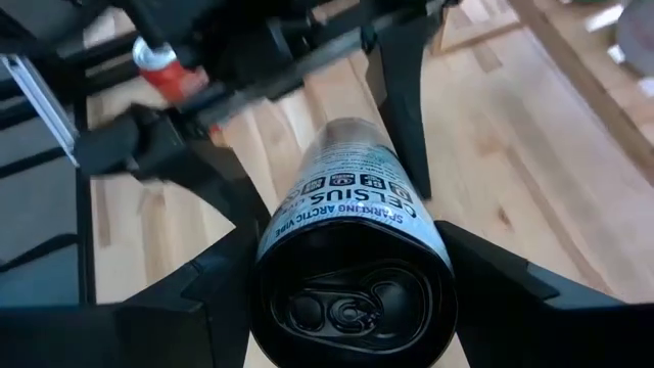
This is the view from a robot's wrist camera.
3D dist the spot at pixel (x=618, y=70) to the spot at pixel (x=431, y=74) ... 21cm
closer to camera (the spot at pixel (x=320, y=295) vs the spot at pixel (x=42, y=69)) ... the spot at pixel (x=320, y=295)
the spot at pixel (x=467, y=158) camera range ... 37cm
the spot at pixel (x=564, y=119) depth from viewpoint ... 37cm
more distant: the spot at pixel (x=618, y=70) or the spot at pixel (x=114, y=144) ... the spot at pixel (x=618, y=70)
the spot at pixel (x=431, y=74) depth estimate ... 42cm
